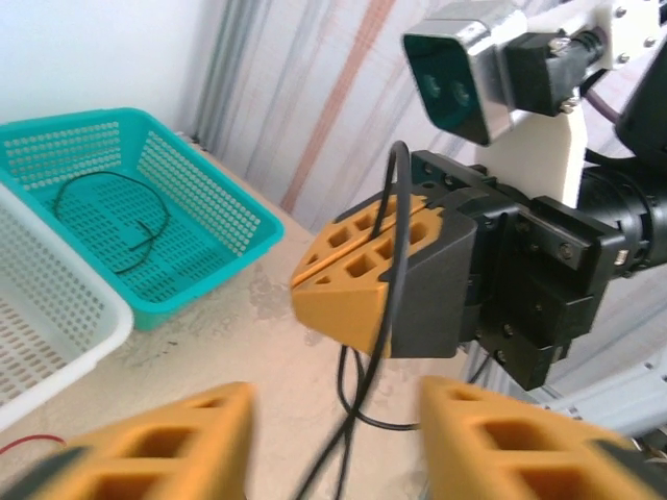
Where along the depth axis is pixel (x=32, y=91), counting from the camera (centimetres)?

59.9

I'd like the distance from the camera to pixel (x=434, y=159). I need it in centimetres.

19.5

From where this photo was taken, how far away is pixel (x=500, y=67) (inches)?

5.3

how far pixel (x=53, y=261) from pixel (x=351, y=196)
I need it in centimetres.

52.7

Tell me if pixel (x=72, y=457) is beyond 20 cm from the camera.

No

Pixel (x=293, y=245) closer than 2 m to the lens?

Yes

